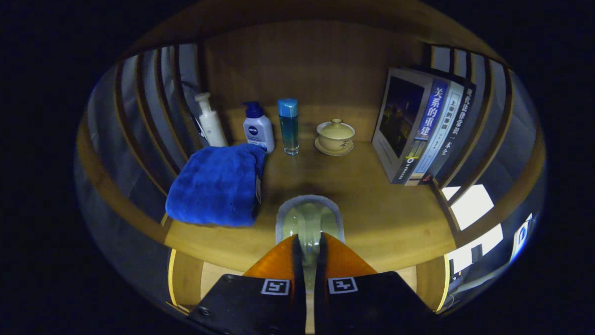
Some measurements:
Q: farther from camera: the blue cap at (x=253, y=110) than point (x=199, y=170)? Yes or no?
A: yes
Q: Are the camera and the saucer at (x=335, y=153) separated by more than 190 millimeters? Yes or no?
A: yes
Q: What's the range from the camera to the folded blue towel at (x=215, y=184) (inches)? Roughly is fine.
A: It's roughly 10 inches from the lens.
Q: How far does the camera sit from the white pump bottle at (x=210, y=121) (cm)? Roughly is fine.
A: 32 centimeters, roughly.
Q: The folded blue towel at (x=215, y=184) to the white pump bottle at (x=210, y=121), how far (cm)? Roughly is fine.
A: They're about 18 centimeters apart.
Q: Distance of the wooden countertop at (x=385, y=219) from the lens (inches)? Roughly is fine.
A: 9 inches or so.
